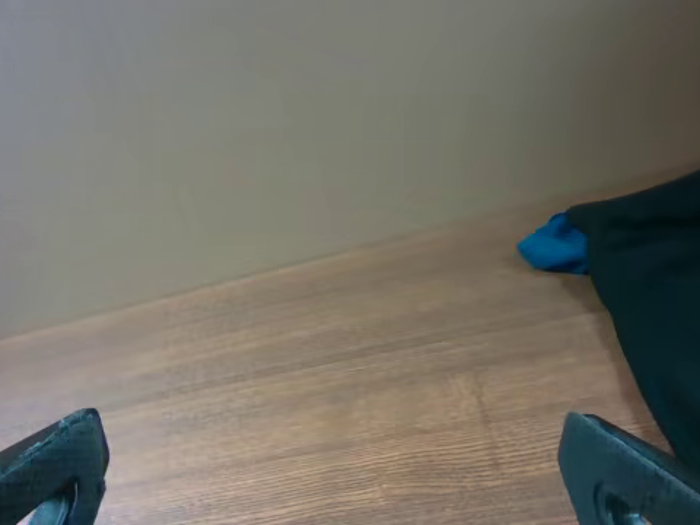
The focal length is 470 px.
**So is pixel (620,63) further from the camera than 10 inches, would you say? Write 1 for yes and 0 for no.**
1

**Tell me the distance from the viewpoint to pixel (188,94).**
Around 20.8 inches.

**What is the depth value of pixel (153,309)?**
Estimated at 24.9 inches.

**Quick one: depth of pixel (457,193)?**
Roughly 23.7 inches.

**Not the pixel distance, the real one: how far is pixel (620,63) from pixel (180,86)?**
It's about 19.6 inches.

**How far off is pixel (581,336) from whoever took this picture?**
14.9 inches or so.

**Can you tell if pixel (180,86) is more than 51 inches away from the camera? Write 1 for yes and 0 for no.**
0

